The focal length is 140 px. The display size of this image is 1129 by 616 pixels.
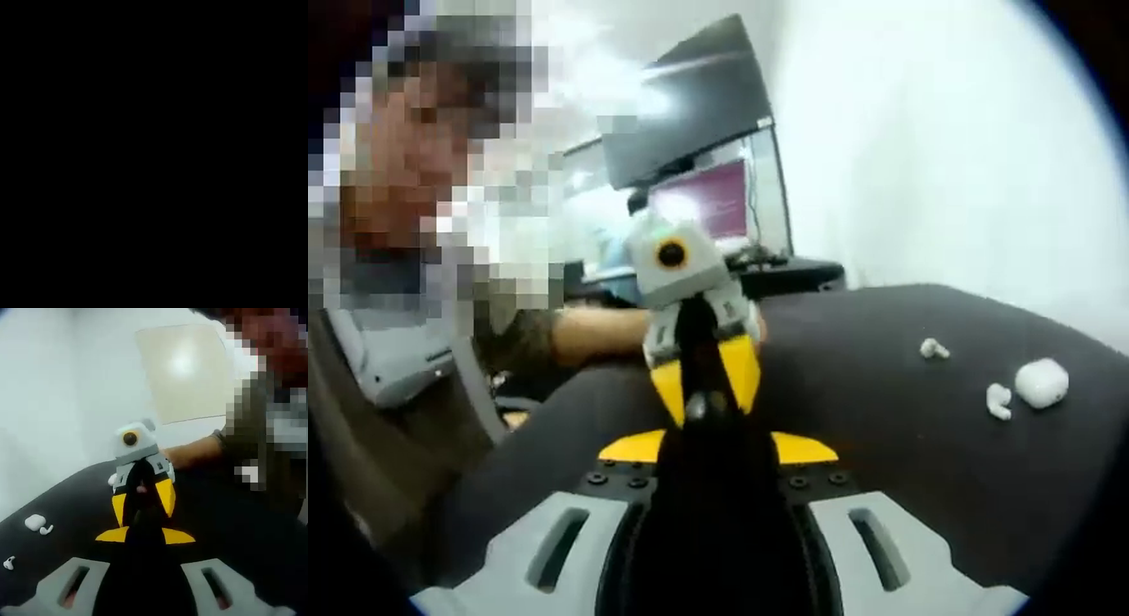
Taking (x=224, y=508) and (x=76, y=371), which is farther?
(x=76, y=371)

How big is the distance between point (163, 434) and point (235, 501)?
67.5 cm

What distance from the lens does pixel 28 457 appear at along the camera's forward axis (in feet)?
1.299

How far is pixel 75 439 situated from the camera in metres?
0.752

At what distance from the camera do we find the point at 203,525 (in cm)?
14.5

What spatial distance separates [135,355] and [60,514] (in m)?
0.934

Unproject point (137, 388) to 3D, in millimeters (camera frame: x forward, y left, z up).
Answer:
(741, 94, 452)

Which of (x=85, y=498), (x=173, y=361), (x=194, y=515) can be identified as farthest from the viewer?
(x=173, y=361)

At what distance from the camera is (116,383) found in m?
0.742

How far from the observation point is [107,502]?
0.849 ft

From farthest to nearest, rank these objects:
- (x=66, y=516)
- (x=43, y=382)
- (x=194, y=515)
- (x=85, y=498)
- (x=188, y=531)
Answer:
(x=43, y=382), (x=85, y=498), (x=66, y=516), (x=194, y=515), (x=188, y=531)

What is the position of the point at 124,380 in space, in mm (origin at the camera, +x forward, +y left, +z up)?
(732, 180, 521)

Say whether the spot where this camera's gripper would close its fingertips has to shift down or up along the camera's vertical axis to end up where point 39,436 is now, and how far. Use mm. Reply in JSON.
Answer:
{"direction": "up", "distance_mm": 183}

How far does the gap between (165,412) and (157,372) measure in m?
0.270

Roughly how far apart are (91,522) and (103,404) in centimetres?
79.6

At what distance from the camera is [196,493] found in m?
0.227

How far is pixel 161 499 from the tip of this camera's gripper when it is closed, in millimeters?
32

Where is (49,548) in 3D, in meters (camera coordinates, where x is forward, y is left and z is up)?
(0.124, 0.153, -0.128)

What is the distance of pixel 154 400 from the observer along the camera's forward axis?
754mm

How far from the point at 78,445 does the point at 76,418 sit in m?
0.195

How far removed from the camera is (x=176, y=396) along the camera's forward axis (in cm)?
73.2

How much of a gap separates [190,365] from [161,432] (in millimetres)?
481

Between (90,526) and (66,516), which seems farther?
(66,516)

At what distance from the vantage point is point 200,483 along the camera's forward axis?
26.4 centimetres

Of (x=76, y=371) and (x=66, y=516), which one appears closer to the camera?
(x=66, y=516)

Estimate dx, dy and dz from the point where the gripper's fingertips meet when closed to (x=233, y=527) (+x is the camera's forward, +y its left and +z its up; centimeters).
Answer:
(0.2, -10.5, -2.0)

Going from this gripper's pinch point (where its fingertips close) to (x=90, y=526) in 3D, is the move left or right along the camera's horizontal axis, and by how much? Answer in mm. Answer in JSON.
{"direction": "left", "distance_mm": 90}
